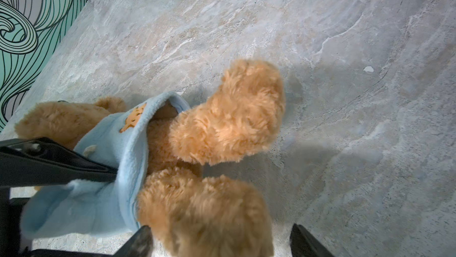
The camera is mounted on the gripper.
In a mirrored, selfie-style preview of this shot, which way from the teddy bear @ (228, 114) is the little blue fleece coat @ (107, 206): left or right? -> Right.
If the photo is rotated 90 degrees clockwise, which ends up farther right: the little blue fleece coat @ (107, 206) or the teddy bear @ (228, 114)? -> The teddy bear.
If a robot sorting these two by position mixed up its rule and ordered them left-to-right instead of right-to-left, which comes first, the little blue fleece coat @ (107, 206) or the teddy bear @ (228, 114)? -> The little blue fleece coat.
